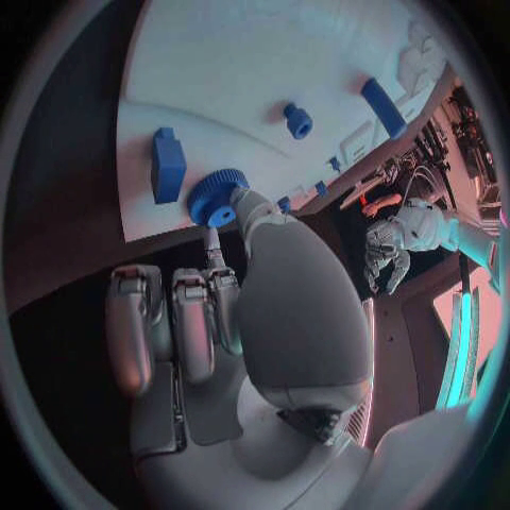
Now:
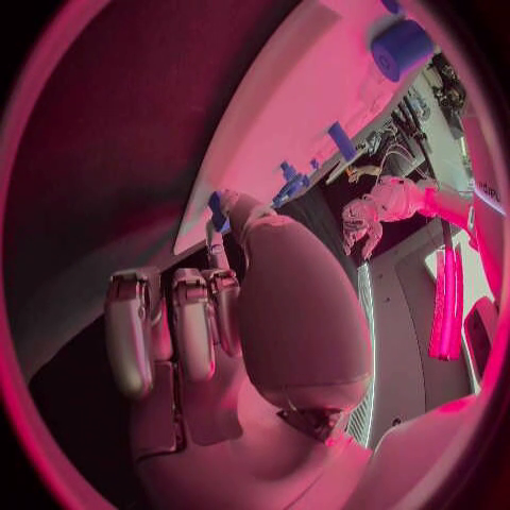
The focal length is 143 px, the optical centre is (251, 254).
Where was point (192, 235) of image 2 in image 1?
[147, 219]
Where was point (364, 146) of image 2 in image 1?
[382, 175]
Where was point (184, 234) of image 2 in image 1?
[130, 213]
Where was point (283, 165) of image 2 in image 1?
[288, 111]
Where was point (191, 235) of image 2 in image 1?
[145, 219]
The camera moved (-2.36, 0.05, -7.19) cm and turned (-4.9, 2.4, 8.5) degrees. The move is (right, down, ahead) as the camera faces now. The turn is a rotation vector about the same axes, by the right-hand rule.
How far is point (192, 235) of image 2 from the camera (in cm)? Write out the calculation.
Same point in image 1: (147, 219)
Lens distortion: too large to triangulate
Depth by eye ≈ 16.8 cm
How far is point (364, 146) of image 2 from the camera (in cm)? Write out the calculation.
Same point in image 1: (382, 175)
Lens distortion: too large to triangulate
Depth by eye ≈ 106.8 cm
